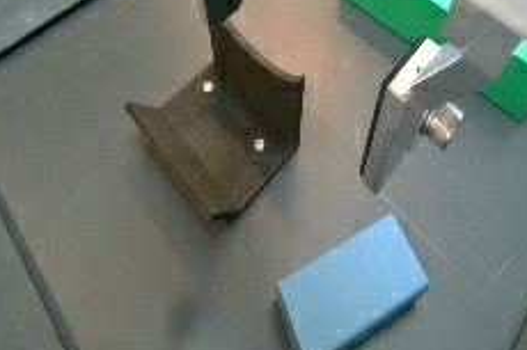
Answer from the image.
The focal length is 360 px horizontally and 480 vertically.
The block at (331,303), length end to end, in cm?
~10.0 cm.
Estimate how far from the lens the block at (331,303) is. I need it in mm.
~251 mm.
